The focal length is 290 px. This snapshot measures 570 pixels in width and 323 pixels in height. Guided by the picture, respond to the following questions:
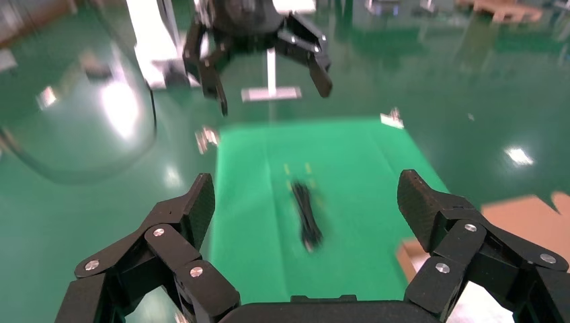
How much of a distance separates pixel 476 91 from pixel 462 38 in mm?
645

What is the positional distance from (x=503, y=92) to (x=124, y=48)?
1654 mm

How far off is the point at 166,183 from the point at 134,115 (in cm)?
35.4

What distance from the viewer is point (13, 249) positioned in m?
0.58

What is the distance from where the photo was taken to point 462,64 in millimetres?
1345

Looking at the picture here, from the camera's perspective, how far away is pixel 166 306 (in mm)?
507

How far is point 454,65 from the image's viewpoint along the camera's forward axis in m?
1.32

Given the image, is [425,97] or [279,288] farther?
[425,97]

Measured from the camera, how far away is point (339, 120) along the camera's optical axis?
0.95 meters

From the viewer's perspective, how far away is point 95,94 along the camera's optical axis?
3.390ft

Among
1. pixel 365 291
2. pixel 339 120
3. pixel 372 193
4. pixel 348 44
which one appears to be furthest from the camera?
pixel 348 44

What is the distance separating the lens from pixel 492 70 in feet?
4.29

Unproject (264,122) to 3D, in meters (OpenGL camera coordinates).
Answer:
(-0.071, 0.135, -0.932)

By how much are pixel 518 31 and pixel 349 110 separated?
1.49m

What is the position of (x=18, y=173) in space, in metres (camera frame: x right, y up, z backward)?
(-0.678, -0.023, -0.734)

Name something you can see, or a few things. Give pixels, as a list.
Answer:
- coiled black data cable (306, 217)

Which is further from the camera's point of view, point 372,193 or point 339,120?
point 339,120

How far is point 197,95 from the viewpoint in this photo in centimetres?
103.2
